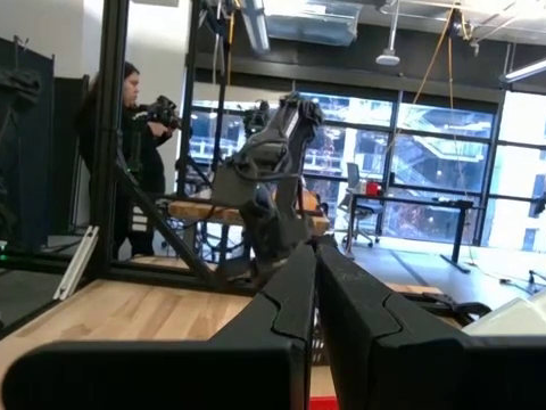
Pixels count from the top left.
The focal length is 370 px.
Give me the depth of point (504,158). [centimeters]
Somewhere near 433.7 cm.
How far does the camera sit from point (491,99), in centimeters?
Depth: 424.2 cm.
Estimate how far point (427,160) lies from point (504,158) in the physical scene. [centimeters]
It's about 93.4 cm.
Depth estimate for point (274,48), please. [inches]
The depth is 168.8 in.
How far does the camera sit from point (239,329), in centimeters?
6.1 cm from the camera.
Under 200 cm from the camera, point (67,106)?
No
